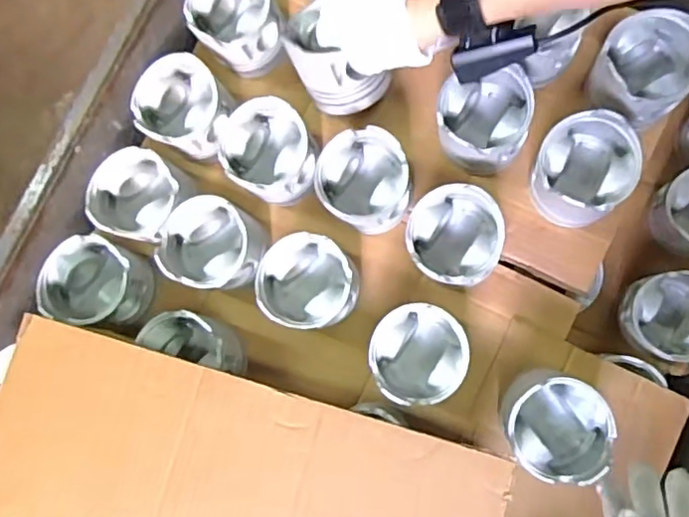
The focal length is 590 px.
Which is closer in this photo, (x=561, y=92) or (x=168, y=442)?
(x=168, y=442)

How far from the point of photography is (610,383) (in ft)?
1.898

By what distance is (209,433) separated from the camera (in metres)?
0.530

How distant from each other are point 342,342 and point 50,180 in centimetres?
34.0

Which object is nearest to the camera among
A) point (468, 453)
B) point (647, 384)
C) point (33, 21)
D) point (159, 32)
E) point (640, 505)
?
point (640, 505)

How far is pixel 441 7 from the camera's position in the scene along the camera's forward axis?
17.25 inches

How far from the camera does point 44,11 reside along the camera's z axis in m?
1.365

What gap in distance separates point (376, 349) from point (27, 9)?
4.156ft

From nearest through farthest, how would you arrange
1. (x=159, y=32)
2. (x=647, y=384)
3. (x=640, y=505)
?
1. (x=640, y=505)
2. (x=647, y=384)
3. (x=159, y=32)

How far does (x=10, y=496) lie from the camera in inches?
21.17

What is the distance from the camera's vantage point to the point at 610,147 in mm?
566

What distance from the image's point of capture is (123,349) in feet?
1.767

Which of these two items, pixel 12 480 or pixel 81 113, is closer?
pixel 12 480

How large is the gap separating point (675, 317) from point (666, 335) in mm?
22

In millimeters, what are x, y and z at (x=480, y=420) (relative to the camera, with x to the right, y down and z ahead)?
(139, 164, 593)

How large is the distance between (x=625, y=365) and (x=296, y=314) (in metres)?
0.342

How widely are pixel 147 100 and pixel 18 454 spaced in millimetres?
361

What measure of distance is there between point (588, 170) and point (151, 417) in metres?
0.478

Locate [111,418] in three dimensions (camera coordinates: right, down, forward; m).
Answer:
(-0.208, 0.143, 0.541)

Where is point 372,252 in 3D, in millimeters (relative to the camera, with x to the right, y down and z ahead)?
(31, -7, 640)

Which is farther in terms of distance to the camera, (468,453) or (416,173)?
(416,173)

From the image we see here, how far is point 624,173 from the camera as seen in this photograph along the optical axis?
53.1cm

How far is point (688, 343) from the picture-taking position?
23.59 inches
